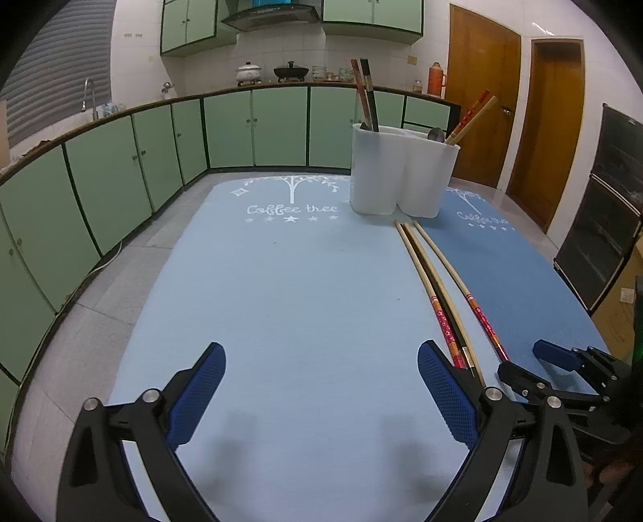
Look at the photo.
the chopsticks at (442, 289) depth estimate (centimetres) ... 22.7
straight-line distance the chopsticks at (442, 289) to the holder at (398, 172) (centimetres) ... 17.0
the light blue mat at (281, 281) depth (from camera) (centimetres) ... 23.4
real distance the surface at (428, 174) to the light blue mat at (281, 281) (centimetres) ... 24.8
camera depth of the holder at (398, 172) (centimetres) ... 30.0
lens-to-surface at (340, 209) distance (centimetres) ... 35.0
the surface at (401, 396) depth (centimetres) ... 15.1
